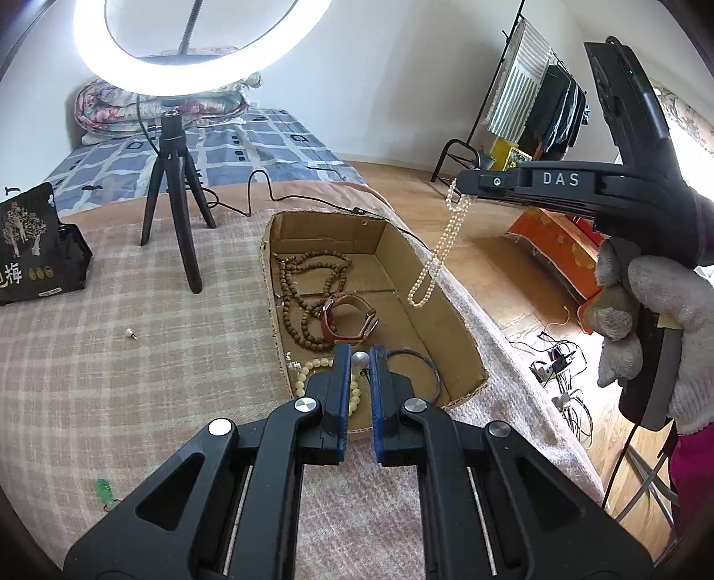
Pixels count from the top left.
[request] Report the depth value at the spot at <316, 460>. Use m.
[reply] 0.064
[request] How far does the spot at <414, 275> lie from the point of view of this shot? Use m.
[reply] 0.329
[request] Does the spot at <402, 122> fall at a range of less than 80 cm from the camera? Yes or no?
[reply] no
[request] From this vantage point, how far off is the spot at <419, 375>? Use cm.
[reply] 26.6
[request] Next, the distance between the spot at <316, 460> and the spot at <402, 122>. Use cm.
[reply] 199.4
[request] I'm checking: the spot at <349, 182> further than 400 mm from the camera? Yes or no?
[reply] yes
